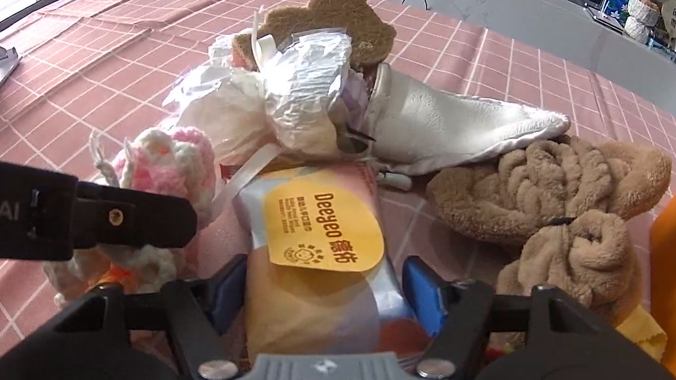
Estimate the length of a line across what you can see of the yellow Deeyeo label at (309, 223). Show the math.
Physical size ≈ 4.7 cm
Endpoints: (264, 218), (381, 231)
Size in the image = sqrt((381 - 264)^2 + (231 - 218)^2) = 118 px
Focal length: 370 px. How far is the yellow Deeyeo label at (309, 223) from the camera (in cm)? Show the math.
Depth = focal length * physical size / size in the image = 370 * 4.7 / 118 = 14.7 cm
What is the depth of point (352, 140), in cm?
18.2
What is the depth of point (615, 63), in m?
1.037
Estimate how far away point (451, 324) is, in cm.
8.0
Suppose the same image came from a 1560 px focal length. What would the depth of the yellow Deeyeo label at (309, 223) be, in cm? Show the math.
Depth = focal length * physical size / size in the image = 1560 * 4.7 / 118 = 62.1 cm
